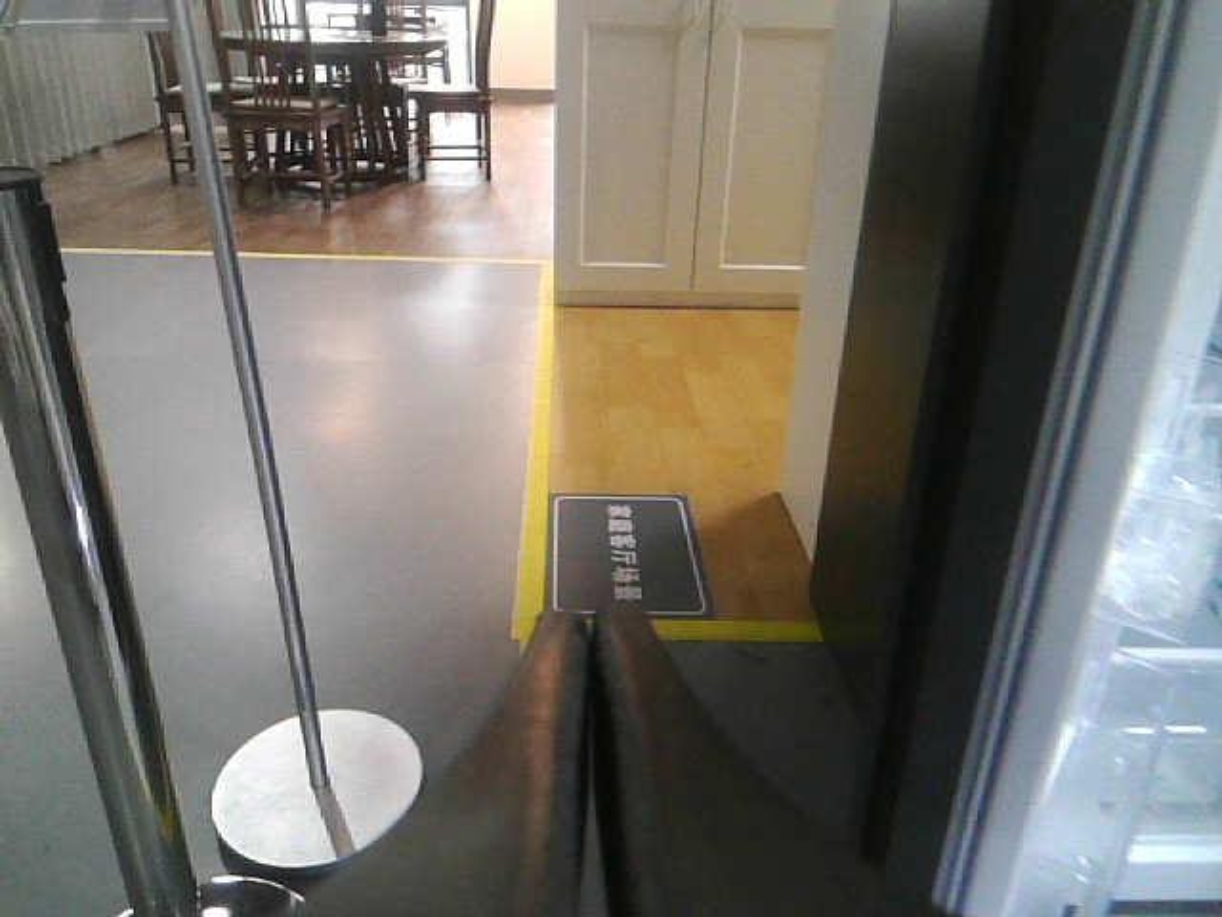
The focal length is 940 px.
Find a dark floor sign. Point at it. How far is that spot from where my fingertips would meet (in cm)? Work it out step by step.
Where the fingertips would meet: pixel (590, 651), depth ~ 12.0 cm
Dark floor sign: pixel (629, 554), depth ~ 184.7 cm
Ahead = object depth - fingertip depth = 184.7 - 12.0 = 172.7 cm
Right of the fingertips ~ 7.8 cm
Down from the fingertips ~ 24.2 cm
Distance = sqrt(ahead**2 + right**2 + down**2) = sqrt(172.7**2 + 7.8**2 + 24.2**2) = 174.6 cm
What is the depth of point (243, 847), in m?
1.172
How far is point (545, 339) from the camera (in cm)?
298.8
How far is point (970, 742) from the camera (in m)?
0.568
